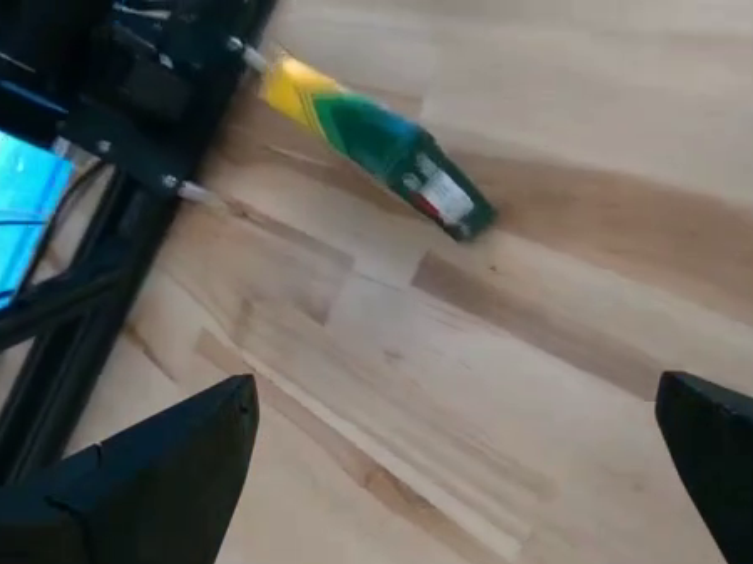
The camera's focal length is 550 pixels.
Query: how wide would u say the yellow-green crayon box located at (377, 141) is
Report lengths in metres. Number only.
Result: 0.026
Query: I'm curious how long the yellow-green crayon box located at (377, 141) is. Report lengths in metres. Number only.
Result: 0.132
